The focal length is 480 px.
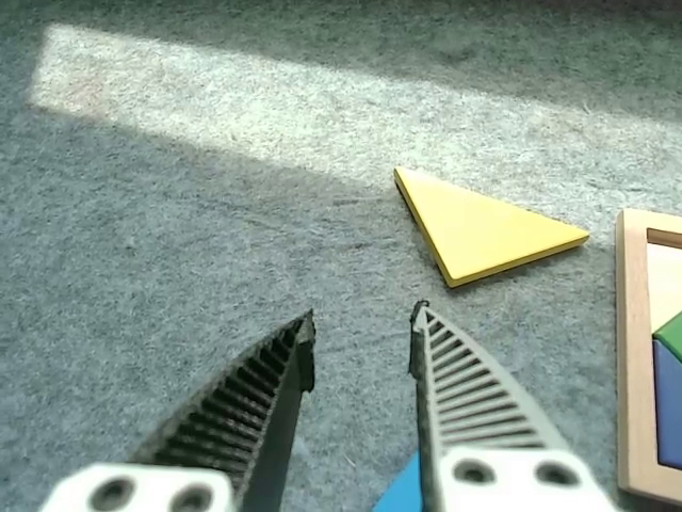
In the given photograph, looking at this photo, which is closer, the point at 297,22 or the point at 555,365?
the point at 555,365

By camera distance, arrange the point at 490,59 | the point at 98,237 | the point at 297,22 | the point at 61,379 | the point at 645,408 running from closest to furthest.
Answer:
the point at 645,408 → the point at 61,379 → the point at 98,237 → the point at 490,59 → the point at 297,22

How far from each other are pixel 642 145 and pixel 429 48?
5.17 inches

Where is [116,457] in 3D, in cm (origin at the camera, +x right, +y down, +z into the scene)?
(-8.6, 7.7, 18.6)

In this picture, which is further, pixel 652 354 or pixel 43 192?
pixel 43 192

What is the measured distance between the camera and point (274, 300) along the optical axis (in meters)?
0.22

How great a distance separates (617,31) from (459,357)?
293 mm

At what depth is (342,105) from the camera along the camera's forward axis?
27.5 cm

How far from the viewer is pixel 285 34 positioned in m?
0.31

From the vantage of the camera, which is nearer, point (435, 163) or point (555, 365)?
point (555, 365)

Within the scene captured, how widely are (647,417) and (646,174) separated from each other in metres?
0.13

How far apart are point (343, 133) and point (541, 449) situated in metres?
0.21

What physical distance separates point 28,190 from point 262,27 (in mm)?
172

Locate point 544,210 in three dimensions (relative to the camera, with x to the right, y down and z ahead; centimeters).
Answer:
(9.8, -2.2, 23.4)

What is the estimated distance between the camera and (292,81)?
287 mm

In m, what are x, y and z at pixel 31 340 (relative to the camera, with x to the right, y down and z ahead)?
(-0.135, 0.037, 0.211)

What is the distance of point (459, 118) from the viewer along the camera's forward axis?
26.6 centimetres

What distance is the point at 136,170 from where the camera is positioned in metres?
0.26

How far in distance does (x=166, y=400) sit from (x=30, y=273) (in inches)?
3.80

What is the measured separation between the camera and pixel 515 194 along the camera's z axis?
23.9 centimetres

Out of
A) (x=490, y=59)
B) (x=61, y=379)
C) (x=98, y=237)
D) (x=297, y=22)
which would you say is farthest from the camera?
(x=297, y=22)

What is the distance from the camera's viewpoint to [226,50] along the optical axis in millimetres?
303

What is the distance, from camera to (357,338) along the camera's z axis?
0.20 m
